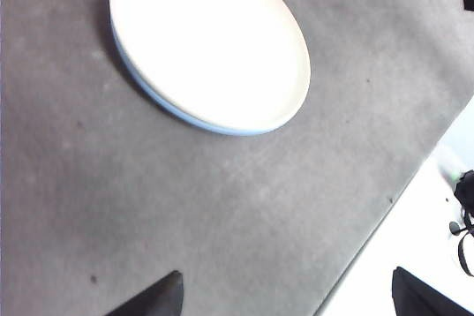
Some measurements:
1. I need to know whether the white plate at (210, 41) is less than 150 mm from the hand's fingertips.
nope
